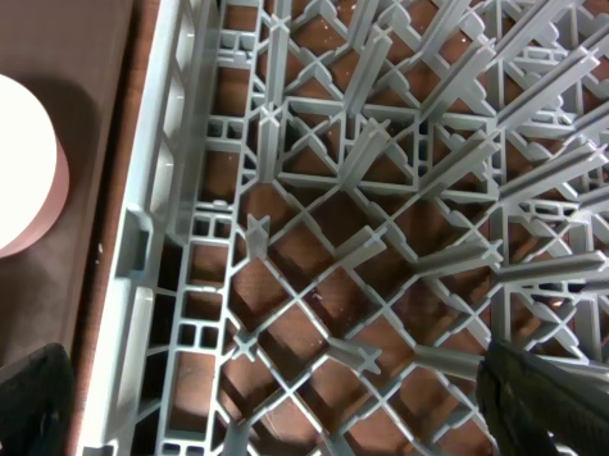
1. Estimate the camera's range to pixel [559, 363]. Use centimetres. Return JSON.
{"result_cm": 26.2}
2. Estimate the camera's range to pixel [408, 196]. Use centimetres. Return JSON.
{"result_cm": 28.1}
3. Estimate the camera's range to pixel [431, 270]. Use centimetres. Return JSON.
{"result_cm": 24.9}
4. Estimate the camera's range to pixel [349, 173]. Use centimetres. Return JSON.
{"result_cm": 24.8}
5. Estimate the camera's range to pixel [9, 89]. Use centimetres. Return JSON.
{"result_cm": 23.1}
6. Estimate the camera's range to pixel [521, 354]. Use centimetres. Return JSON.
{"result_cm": 8.7}
